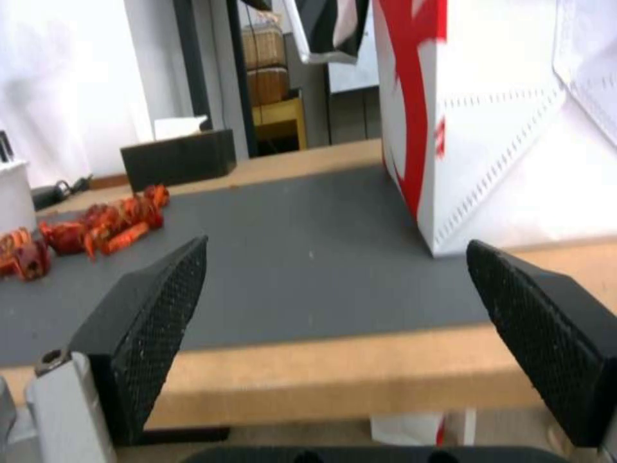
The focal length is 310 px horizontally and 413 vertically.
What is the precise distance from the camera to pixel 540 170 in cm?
24.8

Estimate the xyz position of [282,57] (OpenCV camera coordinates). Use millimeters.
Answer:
(-208, -982, 2300)

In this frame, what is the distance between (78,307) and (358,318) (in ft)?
0.88

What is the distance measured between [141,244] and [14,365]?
0.611 feet

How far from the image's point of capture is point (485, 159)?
0.25 meters

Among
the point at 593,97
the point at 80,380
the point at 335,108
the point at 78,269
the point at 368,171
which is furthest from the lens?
the point at 335,108

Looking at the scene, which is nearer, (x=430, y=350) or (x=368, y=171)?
(x=430, y=350)

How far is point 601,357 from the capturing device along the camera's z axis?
0.07 meters

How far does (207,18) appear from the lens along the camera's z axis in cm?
129.2

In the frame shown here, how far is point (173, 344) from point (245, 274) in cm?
20.9

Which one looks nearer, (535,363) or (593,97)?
(535,363)

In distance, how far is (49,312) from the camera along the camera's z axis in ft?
0.98

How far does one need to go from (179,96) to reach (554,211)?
1034mm

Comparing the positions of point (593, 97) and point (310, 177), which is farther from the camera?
point (310, 177)

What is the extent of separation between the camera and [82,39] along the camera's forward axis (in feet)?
2.60

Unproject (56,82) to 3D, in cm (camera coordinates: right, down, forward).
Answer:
(-67.7, -30.5, 82.3)

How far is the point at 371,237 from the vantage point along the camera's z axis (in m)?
0.32

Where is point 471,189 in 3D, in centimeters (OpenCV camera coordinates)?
(13.2, -2.8, 25.5)

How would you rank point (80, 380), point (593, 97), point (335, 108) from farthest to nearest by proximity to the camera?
point (335, 108) → point (593, 97) → point (80, 380)

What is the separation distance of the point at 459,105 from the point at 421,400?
6.52 inches

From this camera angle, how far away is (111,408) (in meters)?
0.07

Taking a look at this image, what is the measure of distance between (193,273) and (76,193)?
0.92 m

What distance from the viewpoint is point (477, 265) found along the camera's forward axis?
0.11 metres
